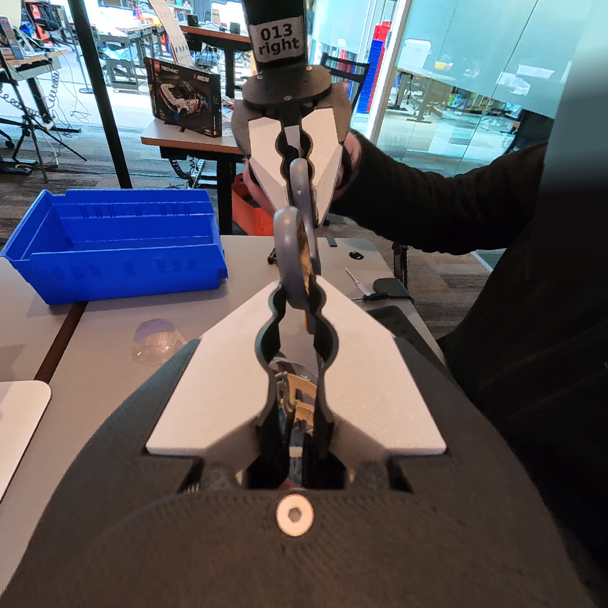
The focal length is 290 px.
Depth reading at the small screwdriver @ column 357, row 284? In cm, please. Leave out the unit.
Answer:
60
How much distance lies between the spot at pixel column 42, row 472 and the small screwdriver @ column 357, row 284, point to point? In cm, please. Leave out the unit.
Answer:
54
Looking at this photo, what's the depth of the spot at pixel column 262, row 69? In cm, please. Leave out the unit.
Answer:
25
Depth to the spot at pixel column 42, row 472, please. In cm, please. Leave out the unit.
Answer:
30
